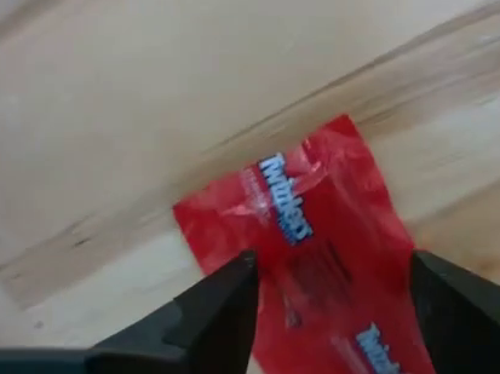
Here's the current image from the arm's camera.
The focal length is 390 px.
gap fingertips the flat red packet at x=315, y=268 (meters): 0.006
